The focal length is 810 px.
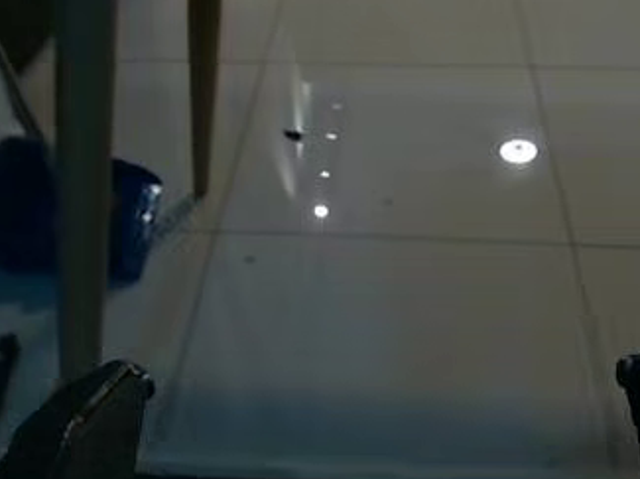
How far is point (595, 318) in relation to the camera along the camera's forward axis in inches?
43.17

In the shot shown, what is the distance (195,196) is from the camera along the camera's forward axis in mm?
1334

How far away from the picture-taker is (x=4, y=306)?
1158mm

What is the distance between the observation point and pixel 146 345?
1.086 meters

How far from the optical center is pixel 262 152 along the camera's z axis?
55.91 inches

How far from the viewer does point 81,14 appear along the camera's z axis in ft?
1.871

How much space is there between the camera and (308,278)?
117.5 cm

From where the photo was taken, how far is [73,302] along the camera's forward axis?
27.87 inches
